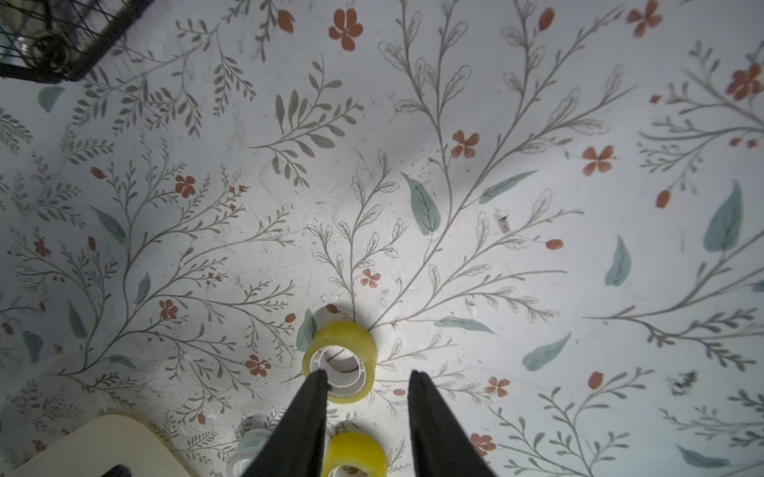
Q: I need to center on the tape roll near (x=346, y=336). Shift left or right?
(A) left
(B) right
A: (A)
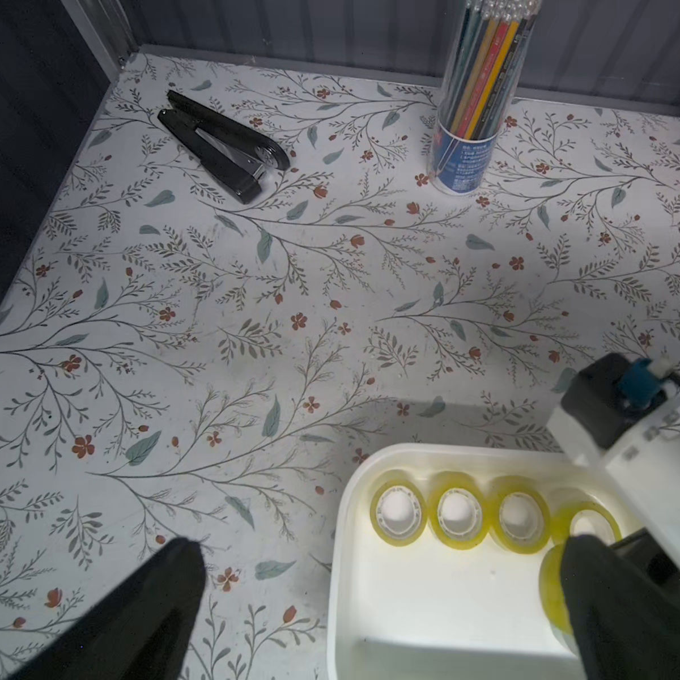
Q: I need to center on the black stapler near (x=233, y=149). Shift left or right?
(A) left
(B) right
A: (A)
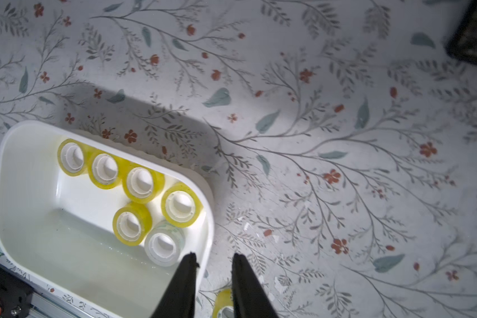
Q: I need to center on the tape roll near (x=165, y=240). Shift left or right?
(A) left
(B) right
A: (A)
